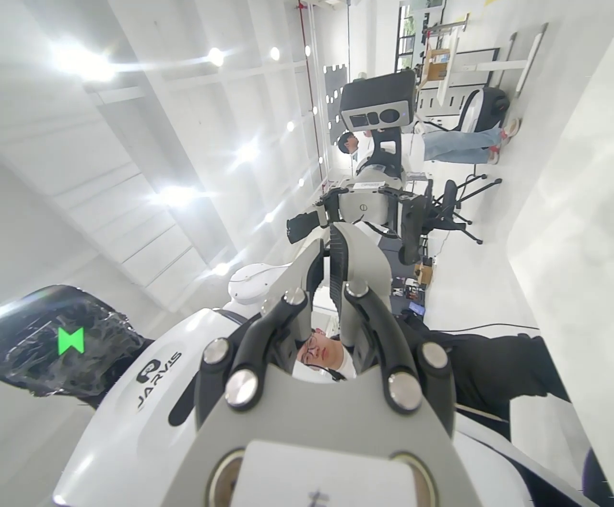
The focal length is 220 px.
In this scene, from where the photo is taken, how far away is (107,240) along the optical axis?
231.3 cm

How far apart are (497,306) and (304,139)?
15.435 ft

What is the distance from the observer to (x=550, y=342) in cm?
28.8

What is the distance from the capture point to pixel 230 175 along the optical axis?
11.439 ft

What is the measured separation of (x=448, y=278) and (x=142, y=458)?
3.715 m

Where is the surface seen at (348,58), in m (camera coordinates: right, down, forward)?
(0.525, -4.040, 4.829)

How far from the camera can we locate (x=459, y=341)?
75.5 centimetres

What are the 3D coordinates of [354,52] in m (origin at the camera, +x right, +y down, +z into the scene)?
(0.656, -4.107, 4.758)

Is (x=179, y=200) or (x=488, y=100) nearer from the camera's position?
(x=488, y=100)

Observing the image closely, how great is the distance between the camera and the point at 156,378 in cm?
31.3

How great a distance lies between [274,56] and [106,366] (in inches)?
194.30

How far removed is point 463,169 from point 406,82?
341.0 centimetres

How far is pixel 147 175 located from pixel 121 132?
466mm

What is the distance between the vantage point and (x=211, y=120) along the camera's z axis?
10.085ft

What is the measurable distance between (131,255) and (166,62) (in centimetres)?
231.6

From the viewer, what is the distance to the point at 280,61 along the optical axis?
13.108 feet

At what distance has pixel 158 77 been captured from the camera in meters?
2.472

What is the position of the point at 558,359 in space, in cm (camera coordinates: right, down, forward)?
(29.6, 15.6, 27.1)

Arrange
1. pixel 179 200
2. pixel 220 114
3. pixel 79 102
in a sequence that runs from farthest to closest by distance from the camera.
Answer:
pixel 220 114
pixel 179 200
pixel 79 102

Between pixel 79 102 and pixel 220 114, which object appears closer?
pixel 79 102

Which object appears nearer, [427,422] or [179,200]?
[427,422]

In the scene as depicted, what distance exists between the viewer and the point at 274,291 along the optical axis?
93 millimetres

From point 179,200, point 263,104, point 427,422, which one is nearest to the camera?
point 427,422
